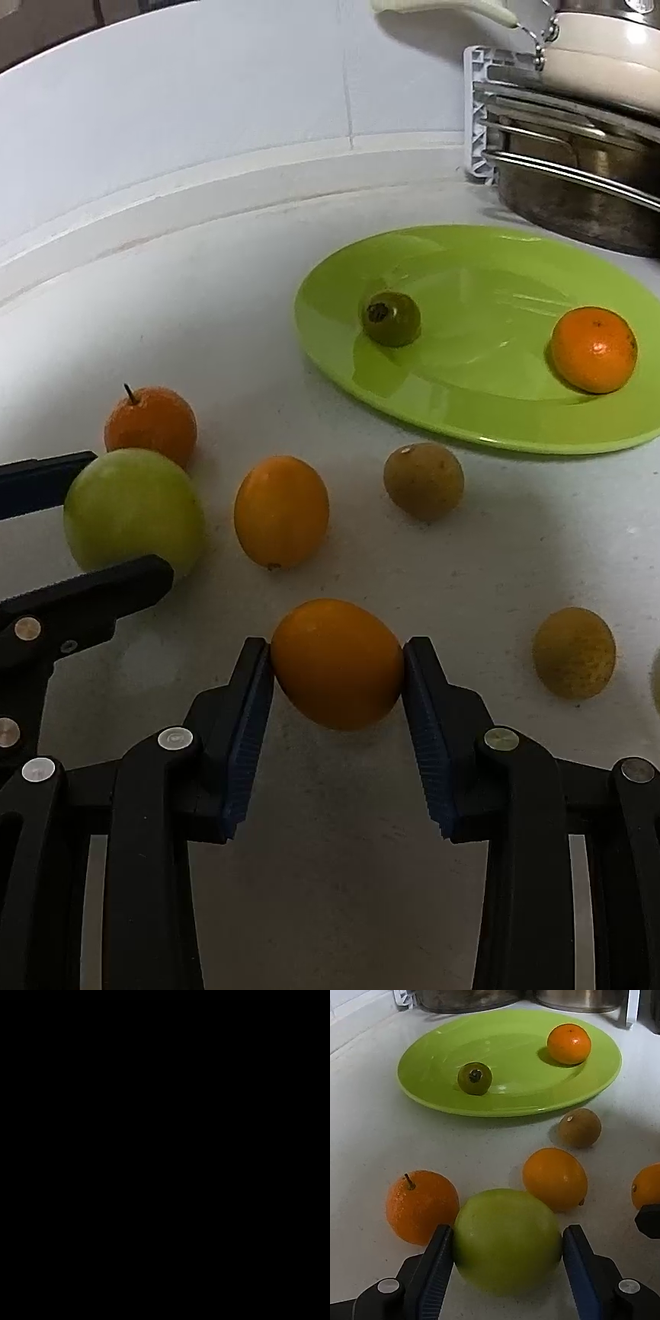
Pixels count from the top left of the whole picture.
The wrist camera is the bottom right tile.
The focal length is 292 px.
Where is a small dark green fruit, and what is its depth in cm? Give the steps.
Position in the image: (474, 1078)
Opposite edges: (457, 1077), (491, 1080)
Size in the image = sqrt((491 - 457)**2 + (1080 - 1077)**2) = 34 px
True size ~ 2.8 cm
Depth = focal length * true size / size in the image = 292 * 2.8 / 34 = 24.0 cm
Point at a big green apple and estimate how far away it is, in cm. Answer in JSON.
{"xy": [506, 1241], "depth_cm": 10.5}
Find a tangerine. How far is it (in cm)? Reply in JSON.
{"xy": [568, 1045], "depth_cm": 24.7}
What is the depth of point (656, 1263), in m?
0.137
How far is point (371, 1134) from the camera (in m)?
0.226
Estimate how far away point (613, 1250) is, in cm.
14.6
